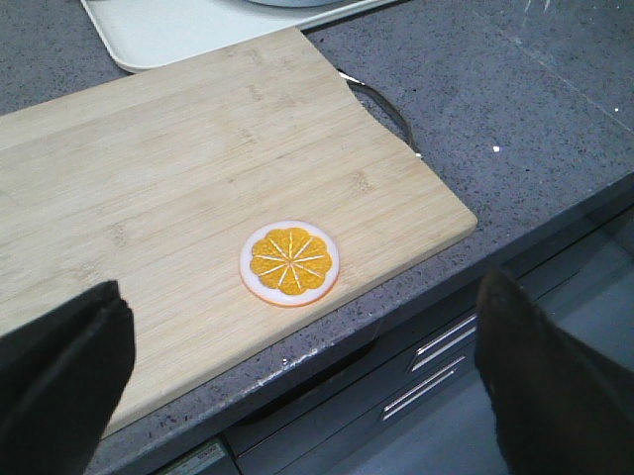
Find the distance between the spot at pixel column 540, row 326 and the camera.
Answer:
8.2 cm.
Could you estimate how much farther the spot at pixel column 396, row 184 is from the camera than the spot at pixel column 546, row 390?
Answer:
24.5 cm.
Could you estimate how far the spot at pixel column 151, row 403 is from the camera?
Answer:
24.1 cm.
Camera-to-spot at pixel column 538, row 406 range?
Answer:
8.0 cm.
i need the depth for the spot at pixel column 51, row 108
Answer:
35.1 cm.
